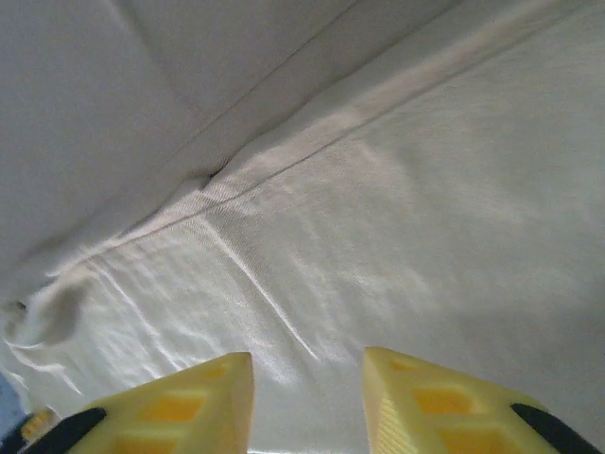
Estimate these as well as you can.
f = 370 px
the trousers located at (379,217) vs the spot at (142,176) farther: The spot at (142,176).
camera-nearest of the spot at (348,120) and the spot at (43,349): The spot at (348,120).
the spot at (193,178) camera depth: 21.8 cm.
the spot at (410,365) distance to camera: 8.0 cm.
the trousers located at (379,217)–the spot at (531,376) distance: 10.6 cm.
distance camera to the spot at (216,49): 17.4 cm.
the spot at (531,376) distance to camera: 17.5 cm.
